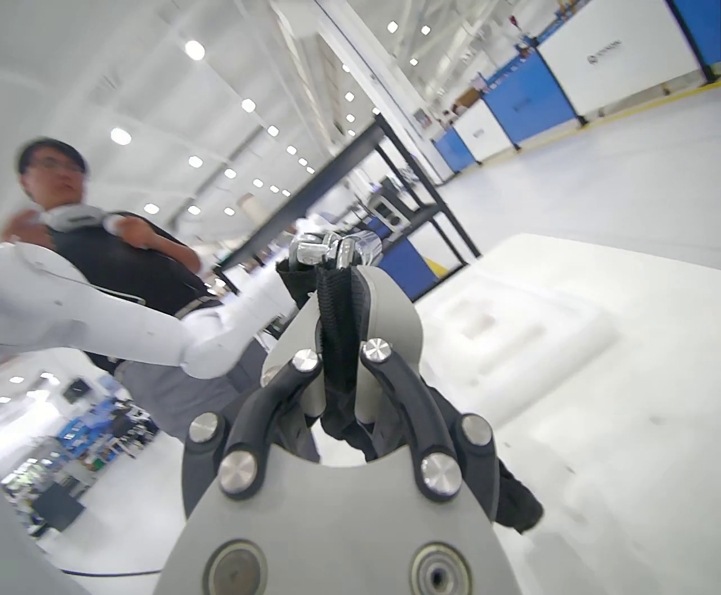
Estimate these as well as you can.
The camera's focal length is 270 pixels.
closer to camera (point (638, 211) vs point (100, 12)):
point (638, 211)
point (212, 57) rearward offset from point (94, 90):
0.89 m
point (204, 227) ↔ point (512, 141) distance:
5.95 m
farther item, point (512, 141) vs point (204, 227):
point (204, 227)
